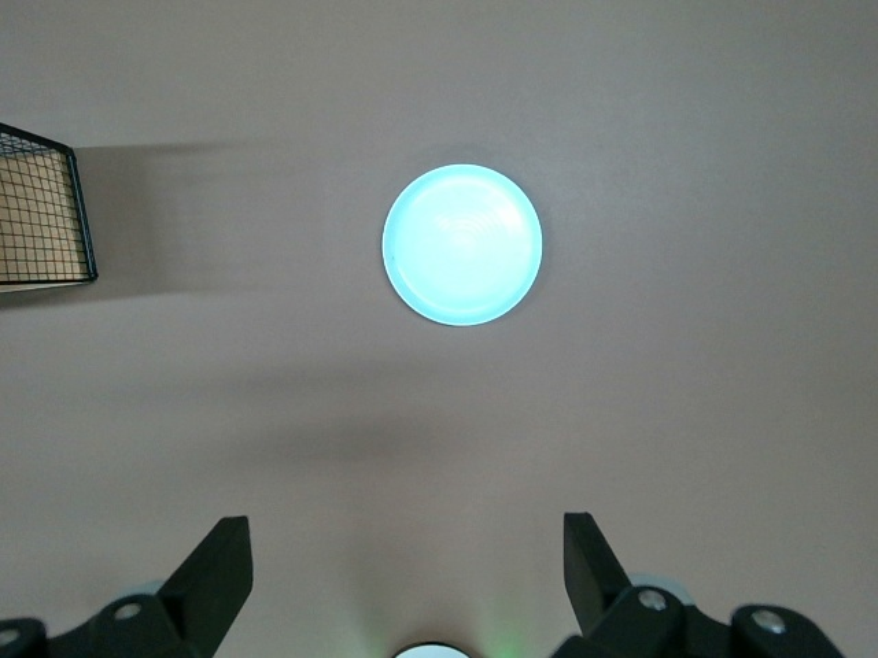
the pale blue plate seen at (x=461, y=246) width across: 18.5 cm.
